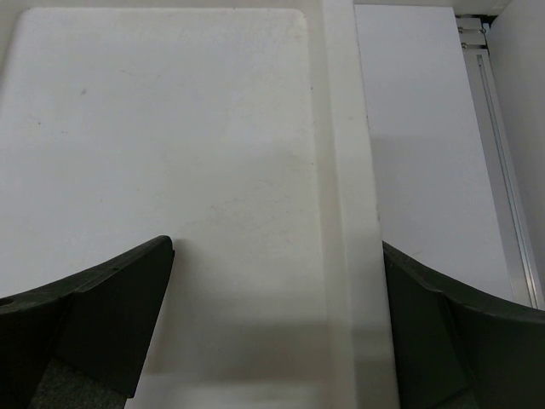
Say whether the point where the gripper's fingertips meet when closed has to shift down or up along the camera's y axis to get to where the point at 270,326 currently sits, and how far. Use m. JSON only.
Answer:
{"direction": "down", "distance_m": 0.034}

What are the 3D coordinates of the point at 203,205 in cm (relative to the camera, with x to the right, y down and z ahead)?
(-3.6, 0.2, 15.7)

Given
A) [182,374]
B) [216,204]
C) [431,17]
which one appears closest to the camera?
[182,374]

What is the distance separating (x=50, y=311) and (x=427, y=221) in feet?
1.37

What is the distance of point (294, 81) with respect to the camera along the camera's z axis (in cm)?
18.0

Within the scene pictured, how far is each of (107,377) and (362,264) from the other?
8.9 centimetres

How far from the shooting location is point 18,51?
17.7 cm

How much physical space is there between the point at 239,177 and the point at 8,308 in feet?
0.35

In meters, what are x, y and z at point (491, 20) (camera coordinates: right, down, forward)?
(0.341, -0.292, 0.532)

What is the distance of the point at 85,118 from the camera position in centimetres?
16.8

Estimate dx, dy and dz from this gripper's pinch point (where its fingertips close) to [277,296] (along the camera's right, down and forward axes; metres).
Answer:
(0.005, 0.023, -0.002)

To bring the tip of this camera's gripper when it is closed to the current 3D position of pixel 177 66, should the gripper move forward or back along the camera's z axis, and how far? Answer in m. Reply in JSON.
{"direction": "forward", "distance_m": 0.030}

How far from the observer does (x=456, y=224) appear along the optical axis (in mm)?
419

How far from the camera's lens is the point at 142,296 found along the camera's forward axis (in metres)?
0.12

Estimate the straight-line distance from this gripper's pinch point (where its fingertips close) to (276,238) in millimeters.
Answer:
7

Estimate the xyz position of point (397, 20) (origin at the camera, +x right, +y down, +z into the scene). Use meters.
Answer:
(0.176, -0.274, 0.498)

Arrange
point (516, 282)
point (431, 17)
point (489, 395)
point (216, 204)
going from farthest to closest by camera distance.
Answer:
1. point (431, 17)
2. point (516, 282)
3. point (216, 204)
4. point (489, 395)

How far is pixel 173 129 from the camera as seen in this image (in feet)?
0.55

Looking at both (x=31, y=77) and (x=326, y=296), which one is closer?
(x=326, y=296)

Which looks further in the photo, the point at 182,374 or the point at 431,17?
the point at 431,17

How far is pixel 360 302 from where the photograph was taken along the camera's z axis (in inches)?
4.54

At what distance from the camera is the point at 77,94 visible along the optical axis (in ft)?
0.56

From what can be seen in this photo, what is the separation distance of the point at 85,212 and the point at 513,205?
51.2 cm

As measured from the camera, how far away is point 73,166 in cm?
16.1

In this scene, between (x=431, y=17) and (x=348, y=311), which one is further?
(x=431, y=17)

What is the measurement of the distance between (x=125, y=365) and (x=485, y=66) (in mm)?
606

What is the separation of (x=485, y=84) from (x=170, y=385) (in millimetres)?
571
